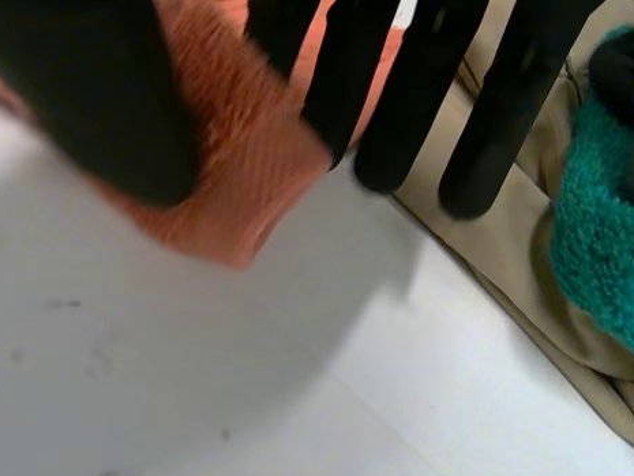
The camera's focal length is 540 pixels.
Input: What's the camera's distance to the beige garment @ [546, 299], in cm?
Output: It's roughly 17.8 cm from the lens.
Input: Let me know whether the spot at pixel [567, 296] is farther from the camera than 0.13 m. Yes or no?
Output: Yes
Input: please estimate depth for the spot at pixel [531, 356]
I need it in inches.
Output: Looks like 7.0 in.
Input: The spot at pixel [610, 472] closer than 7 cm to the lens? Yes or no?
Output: No
